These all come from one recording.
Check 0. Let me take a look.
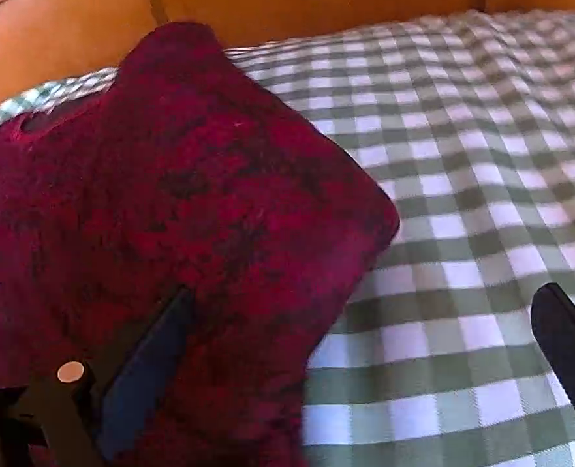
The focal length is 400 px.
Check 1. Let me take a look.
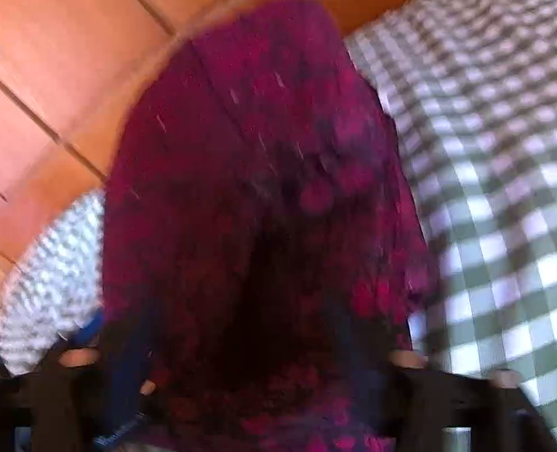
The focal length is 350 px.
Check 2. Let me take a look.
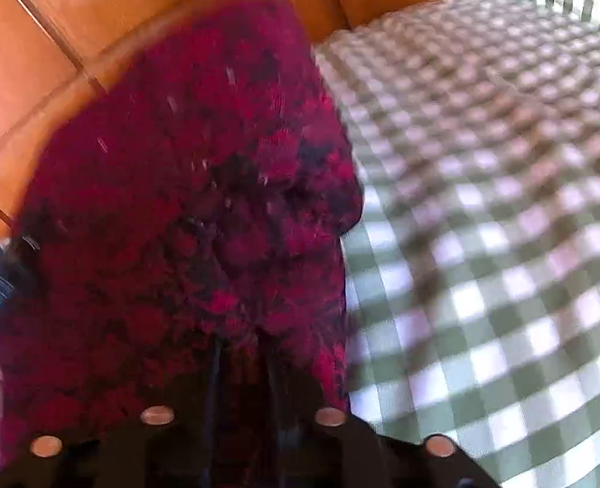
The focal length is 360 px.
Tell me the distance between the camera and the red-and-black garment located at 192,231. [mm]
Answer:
Along the camera's viewing axis, the red-and-black garment located at 192,231 is 127 millimeters out.
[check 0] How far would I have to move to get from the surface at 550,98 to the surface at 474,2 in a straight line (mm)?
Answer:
A string stretched from the surface at 550,98 to the surface at 474,2 would measure 254 millimeters.
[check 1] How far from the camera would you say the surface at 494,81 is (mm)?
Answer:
In camera coordinates, the surface at 494,81 has a depth of 266 millimeters.
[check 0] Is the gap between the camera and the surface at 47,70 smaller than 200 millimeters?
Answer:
no
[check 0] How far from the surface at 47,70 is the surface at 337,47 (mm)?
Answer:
The real-world distance between the surface at 337,47 and the surface at 47,70 is approximately 445 millimeters.
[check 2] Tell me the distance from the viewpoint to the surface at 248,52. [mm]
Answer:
The surface at 248,52 has a depth from the camera of 142 millimeters.
